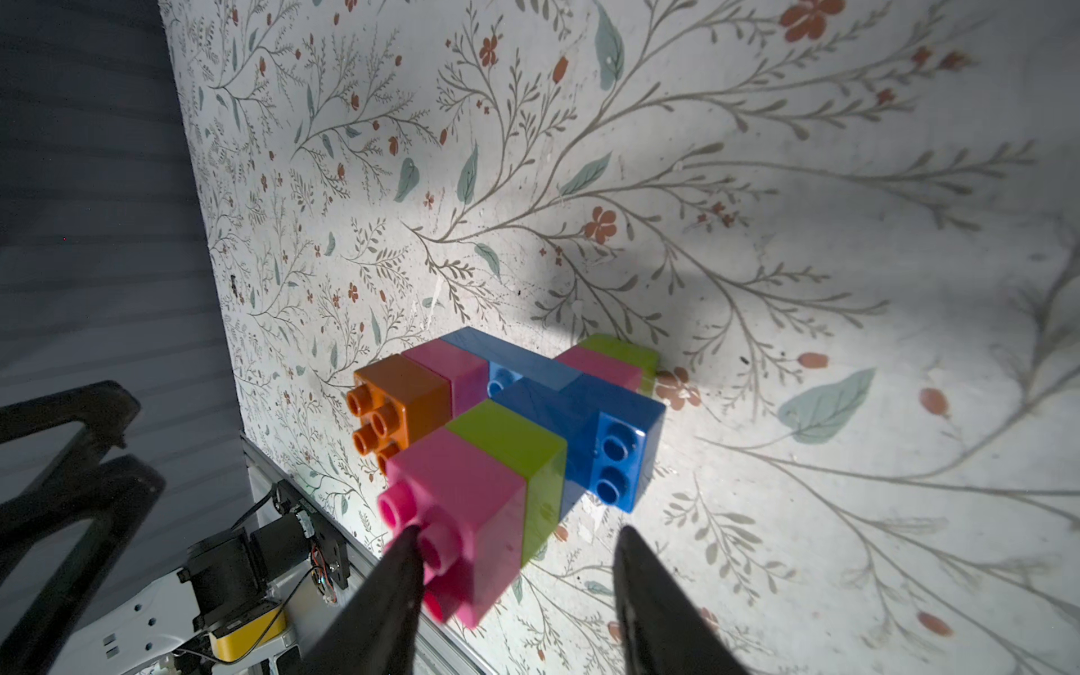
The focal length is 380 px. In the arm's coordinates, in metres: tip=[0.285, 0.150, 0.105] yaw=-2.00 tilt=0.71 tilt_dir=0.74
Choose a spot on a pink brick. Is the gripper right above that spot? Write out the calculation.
Pink brick: at (467, 503)
Spot straight below the gripper: (526, 546)
Error right in the picture ≈ -0.009 m
Error up in the picture ≈ 0.015 m
Picture right, in the arm's axes = (cos(yaw), sin(yaw)) = (cos(-2.00), sin(-2.00)) = (-0.416, -0.909)
Picture up, in the arm's axes = (-sin(yaw), cos(yaw)) = (0.909, -0.416)
Move = error right · picture right + error up · picture up = -0.009 · (-0.416, -0.909) + 0.015 · (0.909, -0.416) = (0.017, 0.002) m
New position = tip + move = (0.285, 0.150) + (0.017, 0.002) = (0.302, 0.152) m
Distance to move = √(0.017² + 0.002²) = 0.017 m
Lined up (within 0.02 m)? 0.017 < 0.02, so yes
